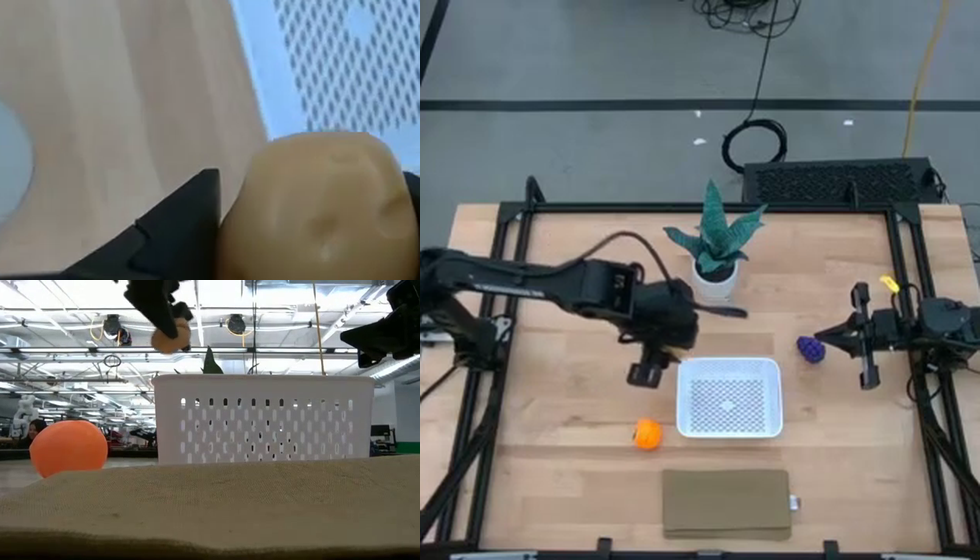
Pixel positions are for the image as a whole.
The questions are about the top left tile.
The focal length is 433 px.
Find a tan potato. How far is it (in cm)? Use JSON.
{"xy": [316, 226], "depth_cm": 8.3}
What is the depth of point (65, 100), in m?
0.29
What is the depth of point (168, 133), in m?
0.28
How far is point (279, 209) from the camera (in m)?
0.08
